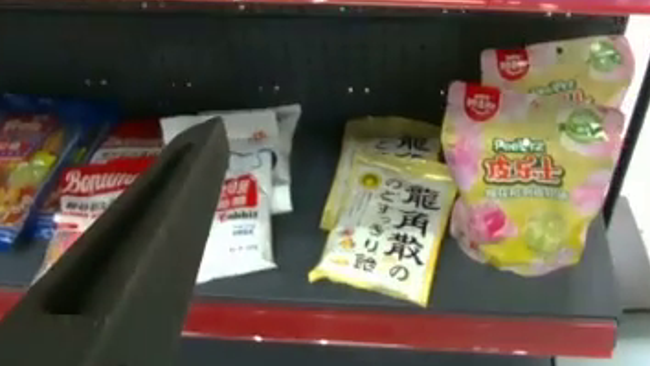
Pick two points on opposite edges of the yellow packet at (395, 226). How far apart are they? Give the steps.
Real size ~ 12.1 cm
Opposite edges: (340, 212), (442, 239)
Size in pixels = sqrt((442 - 340)**2 + (239 - 212)**2) = 106 px
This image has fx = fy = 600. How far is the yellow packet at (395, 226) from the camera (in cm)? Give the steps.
Depth = focal length * real size / size in pixels = 600 * 12.1 / 106 = 68.5 cm
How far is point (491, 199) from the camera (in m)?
0.629
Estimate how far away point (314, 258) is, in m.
0.686
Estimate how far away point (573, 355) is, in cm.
65.5
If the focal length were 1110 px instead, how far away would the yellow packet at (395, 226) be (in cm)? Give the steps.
Depth = focal length * real size / size in pixels = 1110 * 12.1 / 106 = 126.7 cm
